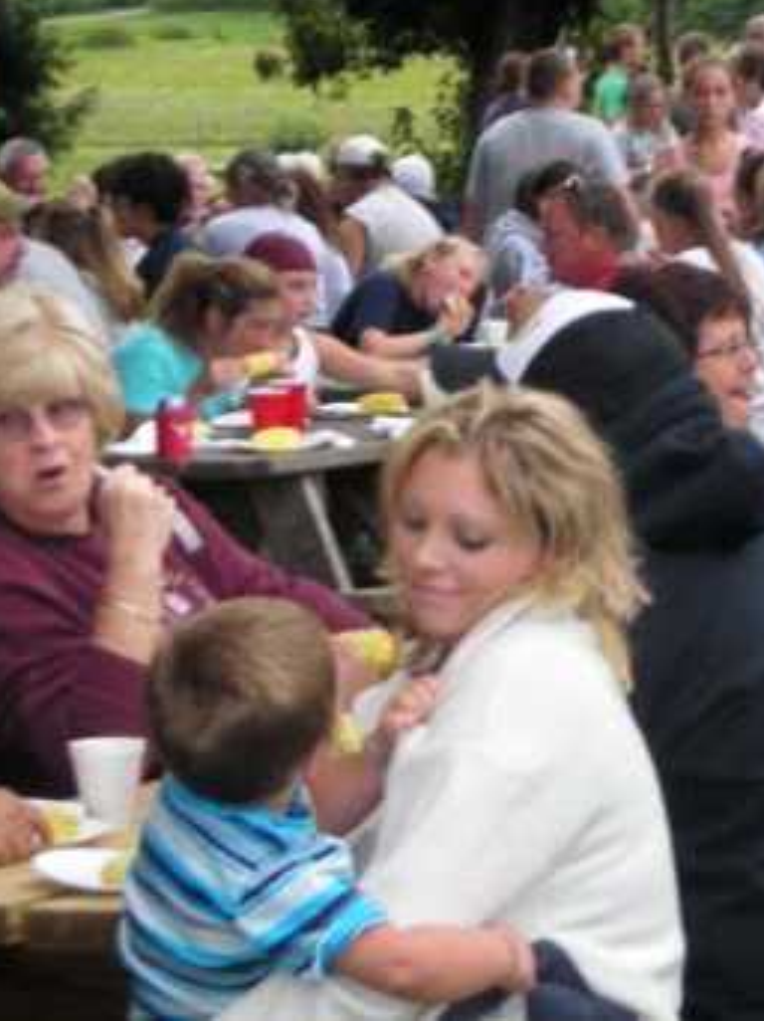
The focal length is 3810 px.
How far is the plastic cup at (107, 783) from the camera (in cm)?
504.7
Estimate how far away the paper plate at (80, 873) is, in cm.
481.6
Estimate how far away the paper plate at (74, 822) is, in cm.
503.5
